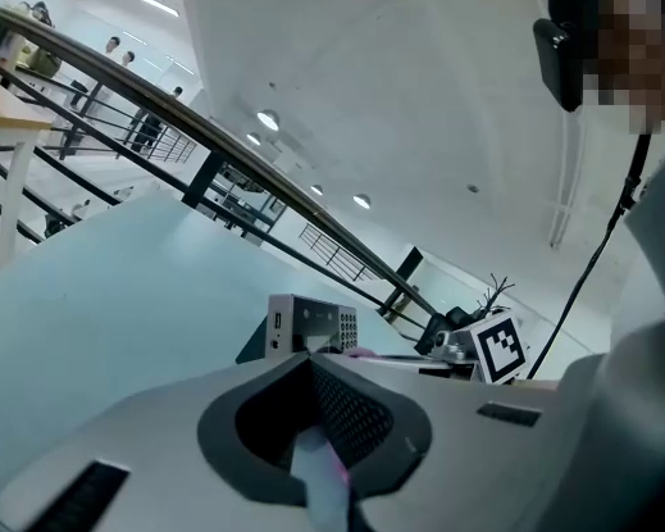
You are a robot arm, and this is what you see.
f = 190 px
What depth would a depth sensor at the camera report for the box located at [314, 324]?
A. 189 millimetres
B. 385 millimetres
C. 93 millimetres
Answer: A
how far between the surface at [159, 312] and the box located at [314, 324]
A. 248 millimetres
B. 112 millimetres
C. 166 millimetres
D. 75 millimetres
Answer: C
Give me the depth of the surface at [433, 331].
A. 448 millimetres
B. 3138 millimetres
C. 1640 millimetres
D. 857 millimetres
Answer: C
